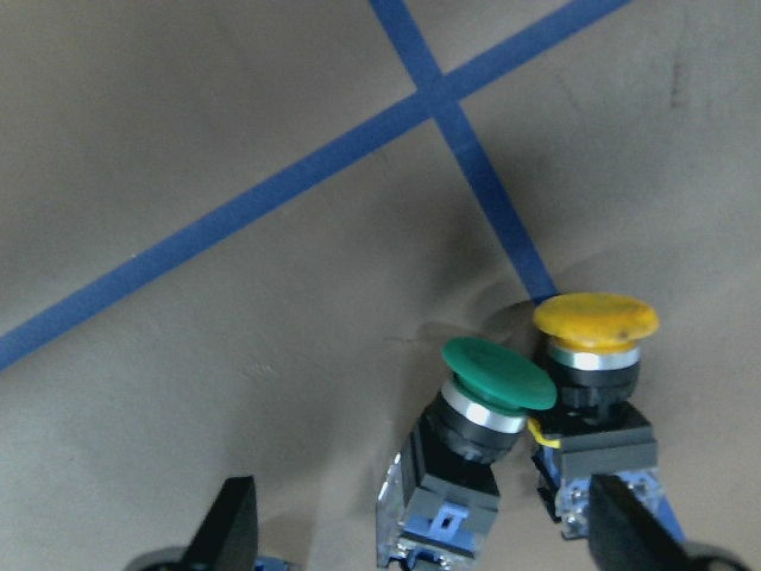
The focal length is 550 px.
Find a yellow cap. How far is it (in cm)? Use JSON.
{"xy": [585, 321], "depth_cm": 17.1}
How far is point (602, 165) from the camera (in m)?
0.193
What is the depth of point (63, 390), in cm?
19.5
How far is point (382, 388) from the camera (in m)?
0.202
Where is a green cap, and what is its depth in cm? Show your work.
Location: (495, 377)
Edge pixels: (442, 354), (554, 402)
Span in pixels = sqrt((554 - 442)^2 + (402 - 354)^2) = 122 px
Real span: about 3.7 cm
Distance = focal length * real span / span in pixels = 550 * 3.7 / 122 = 16.7 cm
